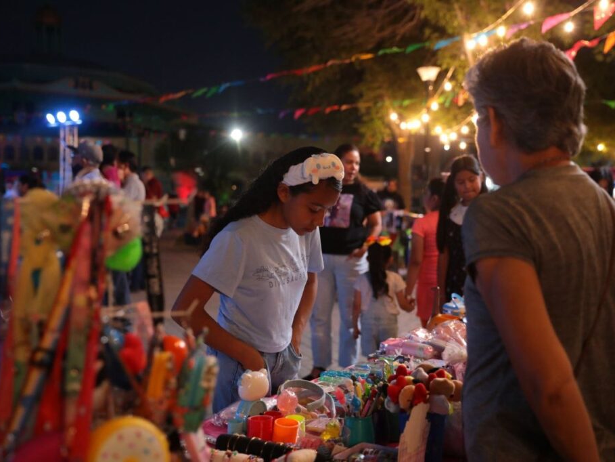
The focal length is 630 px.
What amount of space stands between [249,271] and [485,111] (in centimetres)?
143

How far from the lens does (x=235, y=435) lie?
2162mm

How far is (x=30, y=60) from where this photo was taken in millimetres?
43521

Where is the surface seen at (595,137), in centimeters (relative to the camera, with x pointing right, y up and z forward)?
(951, 310, 2068)

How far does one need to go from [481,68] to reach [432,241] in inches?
164

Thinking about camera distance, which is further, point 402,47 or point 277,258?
point 402,47

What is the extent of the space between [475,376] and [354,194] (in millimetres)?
4714

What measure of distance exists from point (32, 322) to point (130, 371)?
0.65 feet

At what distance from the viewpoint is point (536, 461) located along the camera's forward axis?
1.52m

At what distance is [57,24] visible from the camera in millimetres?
42360

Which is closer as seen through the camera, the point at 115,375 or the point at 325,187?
the point at 115,375

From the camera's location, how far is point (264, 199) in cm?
283

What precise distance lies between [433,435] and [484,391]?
0.61m

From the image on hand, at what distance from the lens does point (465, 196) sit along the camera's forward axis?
4.85 m

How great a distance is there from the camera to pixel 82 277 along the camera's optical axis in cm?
113

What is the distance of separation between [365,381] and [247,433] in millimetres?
530

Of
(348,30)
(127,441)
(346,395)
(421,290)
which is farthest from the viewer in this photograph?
(348,30)

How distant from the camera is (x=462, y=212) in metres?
4.88

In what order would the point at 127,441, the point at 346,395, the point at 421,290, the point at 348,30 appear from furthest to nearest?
1. the point at 348,30
2. the point at 421,290
3. the point at 346,395
4. the point at 127,441

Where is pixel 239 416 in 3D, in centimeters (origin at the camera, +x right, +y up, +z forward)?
(-25, -69, 234)

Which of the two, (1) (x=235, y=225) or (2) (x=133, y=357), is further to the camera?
(1) (x=235, y=225)

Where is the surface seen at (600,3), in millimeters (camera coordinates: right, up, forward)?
(2964, 2304, 6325)

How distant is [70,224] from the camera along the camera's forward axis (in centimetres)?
117
